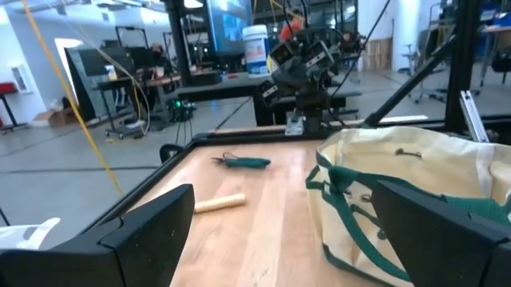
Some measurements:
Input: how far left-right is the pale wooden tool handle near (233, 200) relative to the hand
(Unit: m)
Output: Just about 0.055 m left.
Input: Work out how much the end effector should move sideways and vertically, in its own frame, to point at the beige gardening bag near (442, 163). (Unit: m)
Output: The gripper should go 0.189 m right and 0.057 m down.
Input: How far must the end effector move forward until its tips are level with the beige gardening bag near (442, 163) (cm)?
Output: About 15.7 cm.
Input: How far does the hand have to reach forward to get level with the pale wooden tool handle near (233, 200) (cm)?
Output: It's 30.8 cm.
